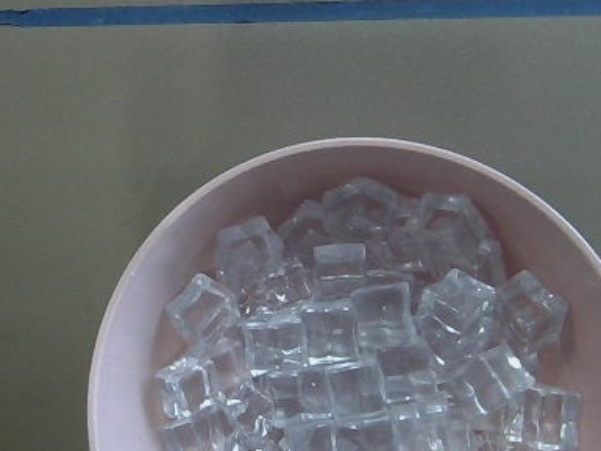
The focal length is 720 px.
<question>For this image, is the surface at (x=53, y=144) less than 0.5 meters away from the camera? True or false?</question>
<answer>true</answer>
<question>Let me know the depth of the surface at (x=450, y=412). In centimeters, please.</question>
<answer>30.6 centimeters</answer>
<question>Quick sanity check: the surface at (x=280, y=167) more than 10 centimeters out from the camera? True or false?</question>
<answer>true</answer>
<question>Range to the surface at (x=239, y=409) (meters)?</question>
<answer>0.314 meters</answer>
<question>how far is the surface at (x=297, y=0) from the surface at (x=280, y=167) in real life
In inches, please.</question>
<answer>5.3 inches</answer>
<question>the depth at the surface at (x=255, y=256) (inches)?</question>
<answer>12.7 inches</answer>
